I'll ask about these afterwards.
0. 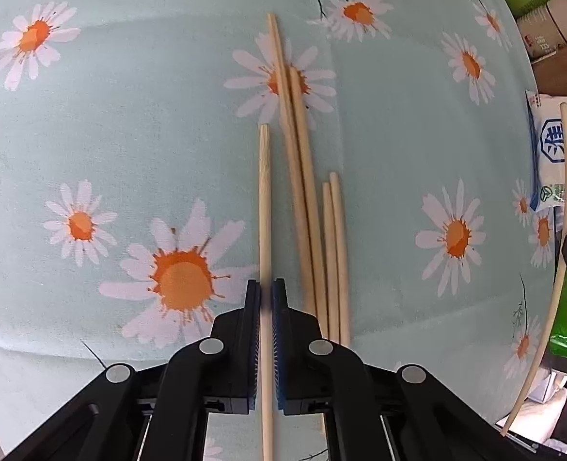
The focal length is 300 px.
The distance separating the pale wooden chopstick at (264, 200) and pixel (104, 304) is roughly 8.6cm.
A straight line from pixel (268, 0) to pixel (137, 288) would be 16.2cm long.
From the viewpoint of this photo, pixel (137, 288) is 11.7cm away.
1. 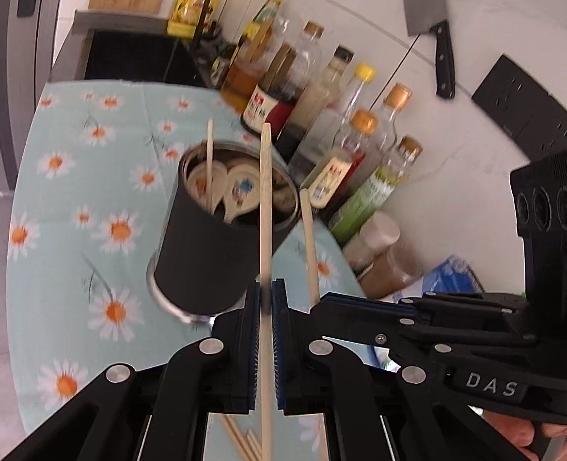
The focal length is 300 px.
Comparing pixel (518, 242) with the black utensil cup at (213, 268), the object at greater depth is pixel (518, 242).
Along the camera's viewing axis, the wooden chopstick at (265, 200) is 13.8cm out.
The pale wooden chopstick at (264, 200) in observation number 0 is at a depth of 13.0cm.
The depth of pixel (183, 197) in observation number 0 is 12.2cm.
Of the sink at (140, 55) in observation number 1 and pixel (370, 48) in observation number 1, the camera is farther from the sink at (140, 55) in observation number 1.
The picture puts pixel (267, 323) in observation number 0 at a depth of 12.8cm.
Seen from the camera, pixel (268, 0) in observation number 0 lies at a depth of 12.9cm.
